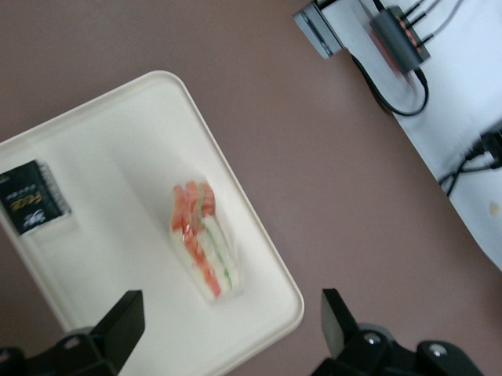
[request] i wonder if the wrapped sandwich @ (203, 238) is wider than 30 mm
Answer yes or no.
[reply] Yes.
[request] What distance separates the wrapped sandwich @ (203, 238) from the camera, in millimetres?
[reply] Roughly 360 mm.
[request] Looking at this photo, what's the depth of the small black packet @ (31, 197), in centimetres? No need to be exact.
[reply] Roughly 34 cm.
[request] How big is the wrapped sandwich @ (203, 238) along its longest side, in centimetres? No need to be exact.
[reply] Roughly 15 cm.
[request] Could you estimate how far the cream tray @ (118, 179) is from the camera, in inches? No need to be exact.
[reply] Roughly 15 in.
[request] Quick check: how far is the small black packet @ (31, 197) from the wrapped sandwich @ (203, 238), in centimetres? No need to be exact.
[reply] Roughly 20 cm.
